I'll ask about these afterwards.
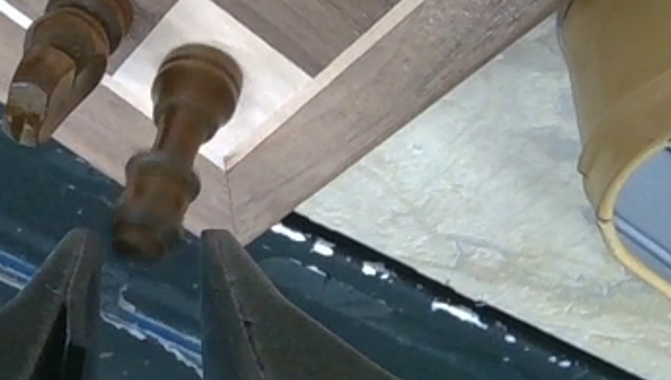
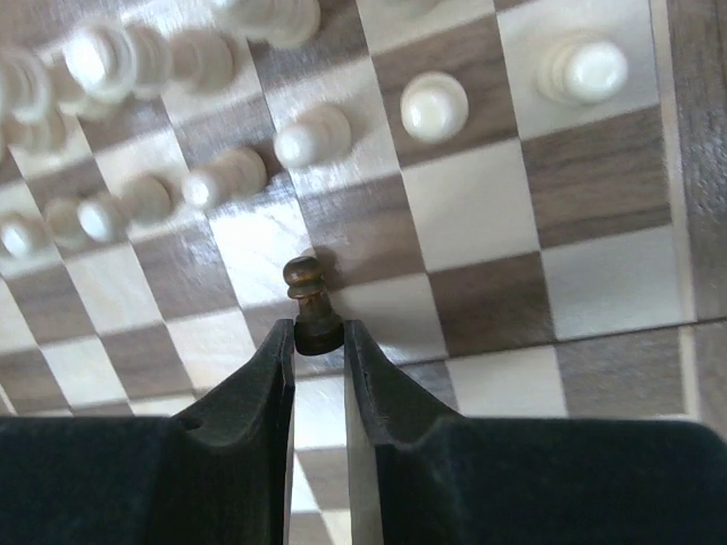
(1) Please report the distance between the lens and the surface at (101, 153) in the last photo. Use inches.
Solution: 5.8 inches
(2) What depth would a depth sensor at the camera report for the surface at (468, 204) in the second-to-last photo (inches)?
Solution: 8.8 inches
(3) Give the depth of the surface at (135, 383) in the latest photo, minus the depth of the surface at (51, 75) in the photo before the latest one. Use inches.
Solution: 1.7 inches
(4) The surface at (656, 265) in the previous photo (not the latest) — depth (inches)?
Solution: 6.2 inches
